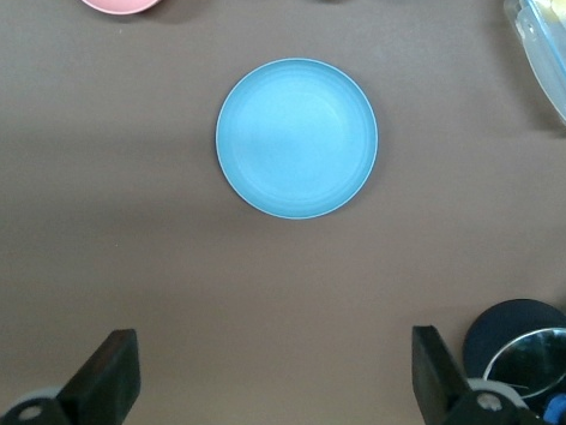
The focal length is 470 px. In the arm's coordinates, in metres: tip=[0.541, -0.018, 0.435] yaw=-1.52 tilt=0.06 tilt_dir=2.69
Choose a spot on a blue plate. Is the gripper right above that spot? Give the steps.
Blue plate: at (297, 138)
Where the gripper would land: (305, 154)
Error right in the picture ≈ -0.008 m
Error up in the picture ≈ 0.020 m
Picture right, in the arm's axes = (cos(yaw), sin(yaw)) = (cos(-1.52), sin(-1.52)) = (0.051, -0.999)
Picture up, in the arm's axes = (-sin(yaw), cos(yaw)) = (0.999, 0.051)
Move = error right · picture right + error up · picture up = -0.008 · (0.051, -0.999) + 0.020 · (0.999, 0.051) = (0.020, 0.009) m
Goal = tip + move = (0.541, -0.018) + (0.020, 0.009) = (0.561, -0.009) m
Distance to move = √(0.020² + 0.009²) = 0.022 m
Lined up (within 0.02 m)? 0.022 ≥ 0.02, so no
